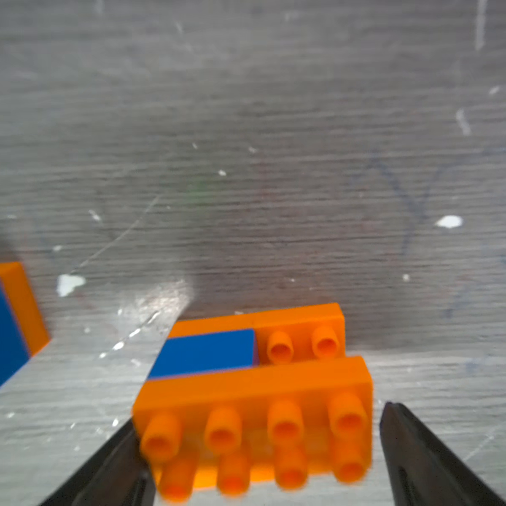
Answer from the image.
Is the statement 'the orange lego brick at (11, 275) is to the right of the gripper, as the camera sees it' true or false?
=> false
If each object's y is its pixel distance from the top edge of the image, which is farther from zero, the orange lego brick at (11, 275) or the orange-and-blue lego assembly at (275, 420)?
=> the orange-and-blue lego assembly
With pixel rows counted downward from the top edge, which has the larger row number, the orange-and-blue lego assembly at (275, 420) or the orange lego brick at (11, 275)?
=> the orange-and-blue lego assembly
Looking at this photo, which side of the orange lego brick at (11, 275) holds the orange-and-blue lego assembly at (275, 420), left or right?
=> right
